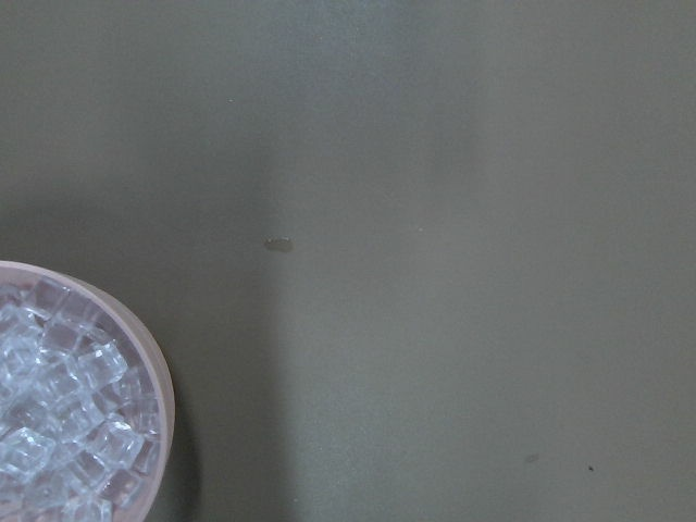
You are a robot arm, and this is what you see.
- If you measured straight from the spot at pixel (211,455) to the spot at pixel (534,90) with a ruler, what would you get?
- 37.4 centimeters.
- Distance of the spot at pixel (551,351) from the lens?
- 39.0 centimeters.
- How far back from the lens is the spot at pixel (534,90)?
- 38.6 centimeters.
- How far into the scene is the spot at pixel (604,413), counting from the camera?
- 39.2 centimeters.
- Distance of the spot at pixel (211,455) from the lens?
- 38.7 centimeters.
